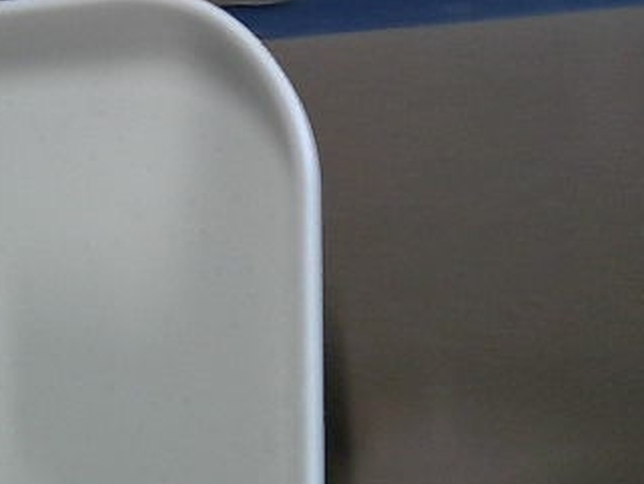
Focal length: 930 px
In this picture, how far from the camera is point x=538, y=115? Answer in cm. About 21.1 centimetres from the camera.
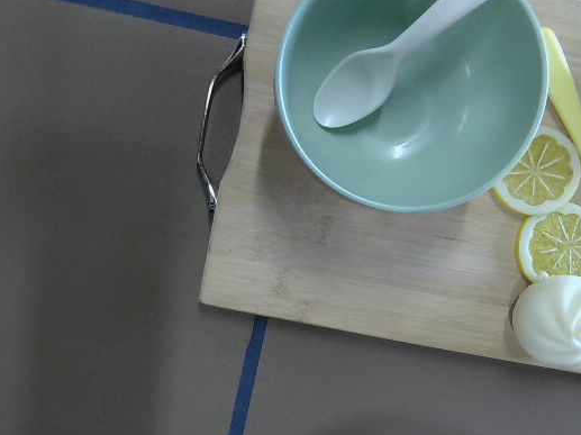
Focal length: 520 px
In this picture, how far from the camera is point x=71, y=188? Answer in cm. About 33.5 centimetres from the camera.
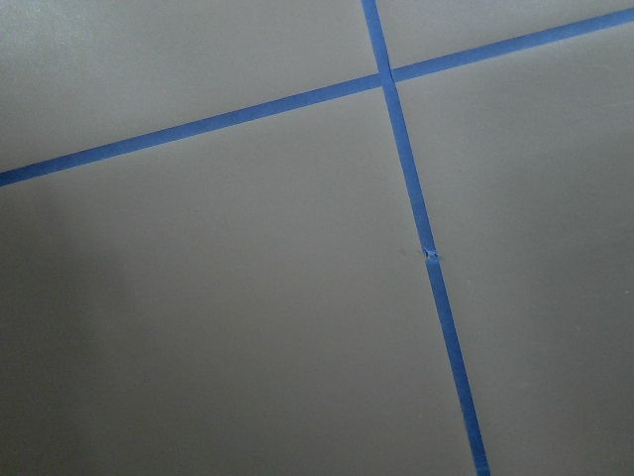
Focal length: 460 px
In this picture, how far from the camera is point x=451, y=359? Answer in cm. About 34.4 centimetres from the camera.
